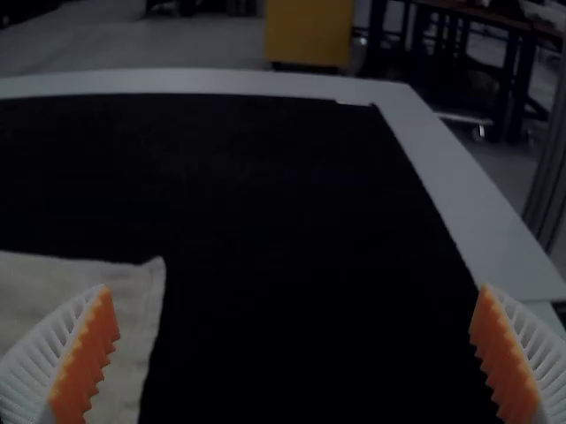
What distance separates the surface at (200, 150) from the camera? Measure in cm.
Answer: 64.8 centimeters
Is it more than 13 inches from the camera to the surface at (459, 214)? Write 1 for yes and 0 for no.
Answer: 1
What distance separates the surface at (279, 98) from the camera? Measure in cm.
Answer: 87.7 centimeters
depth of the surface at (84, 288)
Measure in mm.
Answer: 381 millimeters
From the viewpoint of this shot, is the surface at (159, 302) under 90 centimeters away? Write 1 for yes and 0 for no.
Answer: 1
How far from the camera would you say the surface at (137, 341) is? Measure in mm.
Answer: 337 millimeters
